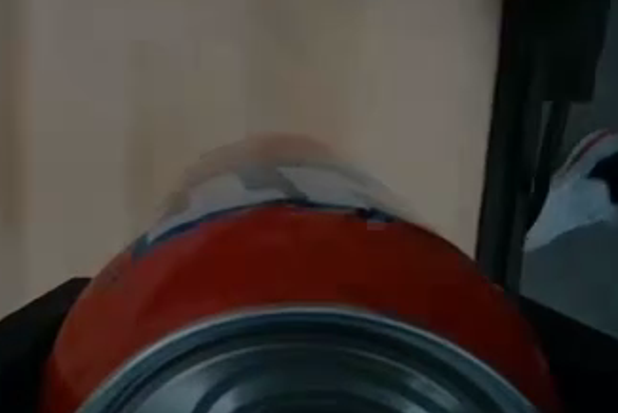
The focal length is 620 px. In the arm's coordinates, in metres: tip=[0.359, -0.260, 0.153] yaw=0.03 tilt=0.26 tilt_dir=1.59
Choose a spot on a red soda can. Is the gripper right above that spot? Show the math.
Red soda can: at (301, 305)
Going straight down, the gripper lands at: (275, 312)
Gap right in the image ~ -0.002 m
Gap up in the image ~ 0.013 m
Image right, in the arm's axes = (cos(yaw), sin(yaw)) = (cos(0.03), sin(0.03)) = (1.000, 0.030)
Image up, in the arm's axes = (-sin(yaw), cos(yaw)) = (-0.030, 1.000)
Move = gap right * image right + gap up * image up = -0.002 * (1.000, 0.030) + 0.013 * (-0.030, 1.000) = (-0.002, 0.013) m
Goal = tip + move = (0.359, -0.260) + (-0.002, 0.013) = (0.357, -0.247) m
Length of the move = sqrt((-0.002)**2 + 0.013**2) = 0.013 m
Lined up (within 0.02 m)? 0.013 < 0.02, so yes
